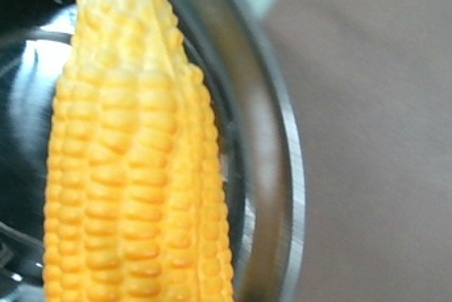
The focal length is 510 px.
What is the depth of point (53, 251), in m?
0.11
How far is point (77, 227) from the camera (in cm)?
10.6
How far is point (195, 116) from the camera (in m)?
0.11
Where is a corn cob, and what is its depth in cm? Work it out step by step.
Position in the image: (139, 284)
Edges: (44, 223), (227, 223)
Size in pixels = 227 − 44 = 183 px
Real size ≈ 4.1 cm
Depth = focal length × real size / size in pixels = 510 × 4.1 / 183 = 11.4 cm
